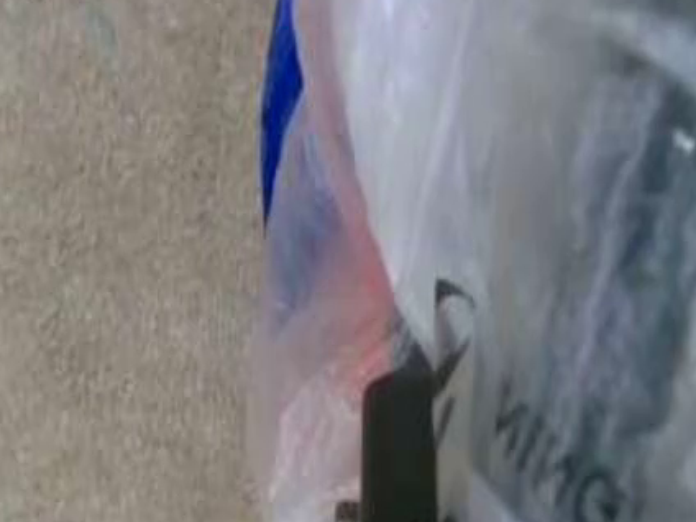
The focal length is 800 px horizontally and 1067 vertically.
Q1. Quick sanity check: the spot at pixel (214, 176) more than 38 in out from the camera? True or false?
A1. False.

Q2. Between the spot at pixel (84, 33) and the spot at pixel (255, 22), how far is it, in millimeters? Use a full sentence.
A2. Between the spot at pixel (255, 22) and the spot at pixel (84, 33), the distance is 79 mm.

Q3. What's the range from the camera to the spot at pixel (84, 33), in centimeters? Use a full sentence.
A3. Along the camera's viewing axis, the spot at pixel (84, 33) is 38.7 cm out.

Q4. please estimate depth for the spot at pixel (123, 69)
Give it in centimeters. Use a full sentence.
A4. In camera coordinates, the spot at pixel (123, 69) has a depth of 39.1 cm.

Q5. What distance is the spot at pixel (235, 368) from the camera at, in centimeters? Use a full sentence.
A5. The distance between the lens and the spot at pixel (235, 368) is 40.5 cm.

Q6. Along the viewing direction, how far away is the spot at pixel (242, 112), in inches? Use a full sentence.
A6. The depth of the spot at pixel (242, 112) is 15.9 in.

